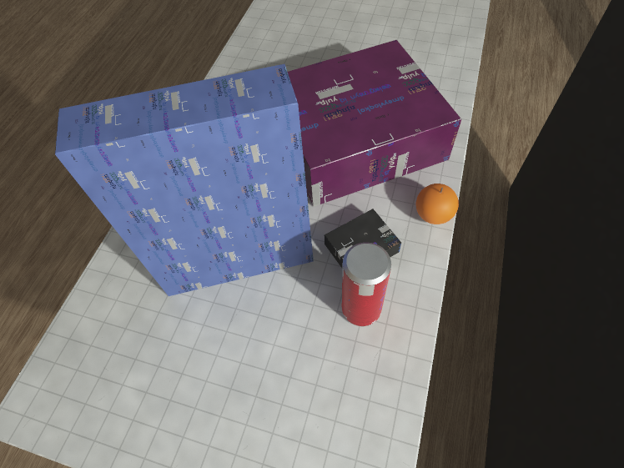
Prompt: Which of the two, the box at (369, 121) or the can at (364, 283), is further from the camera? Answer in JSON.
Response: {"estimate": "box"}

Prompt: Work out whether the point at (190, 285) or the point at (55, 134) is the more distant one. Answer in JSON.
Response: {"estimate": "point at (55, 134)"}

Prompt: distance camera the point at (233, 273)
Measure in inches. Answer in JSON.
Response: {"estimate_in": 23.8}

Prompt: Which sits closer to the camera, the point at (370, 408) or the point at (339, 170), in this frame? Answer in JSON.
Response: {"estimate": "point at (370, 408)"}

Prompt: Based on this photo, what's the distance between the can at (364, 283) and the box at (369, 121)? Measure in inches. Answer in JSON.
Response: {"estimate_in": 11.3}

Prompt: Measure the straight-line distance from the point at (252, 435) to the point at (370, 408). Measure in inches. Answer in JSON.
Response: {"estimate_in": 5.6}

